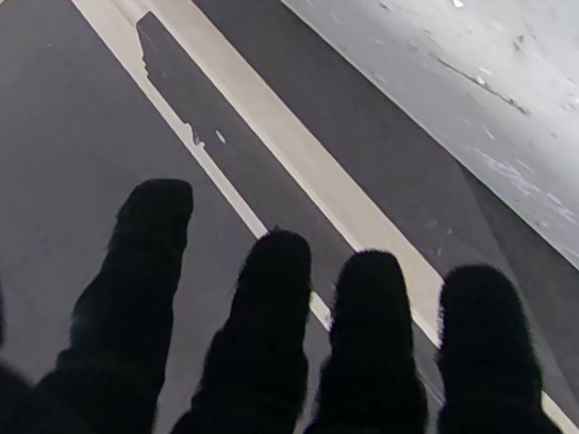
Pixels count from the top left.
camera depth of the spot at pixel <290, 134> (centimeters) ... 53.9
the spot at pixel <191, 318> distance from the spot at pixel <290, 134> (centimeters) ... 19.0
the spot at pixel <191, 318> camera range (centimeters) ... 53.4
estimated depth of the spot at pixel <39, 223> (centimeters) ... 55.2
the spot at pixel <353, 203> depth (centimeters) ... 52.3
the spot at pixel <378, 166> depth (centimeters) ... 52.6
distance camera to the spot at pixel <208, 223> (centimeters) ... 54.3
